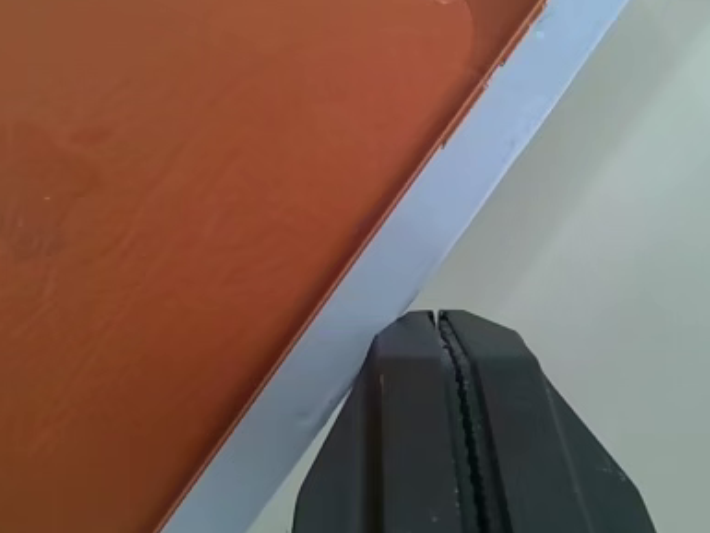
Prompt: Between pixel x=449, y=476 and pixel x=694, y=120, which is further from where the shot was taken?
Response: pixel x=694, y=120

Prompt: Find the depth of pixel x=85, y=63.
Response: 10 cm

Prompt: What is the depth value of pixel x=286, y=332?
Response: 10 cm

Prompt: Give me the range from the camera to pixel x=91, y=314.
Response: 9 cm

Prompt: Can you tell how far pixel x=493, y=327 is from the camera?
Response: 9 cm

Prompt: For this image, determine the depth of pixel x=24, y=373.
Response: 9 cm

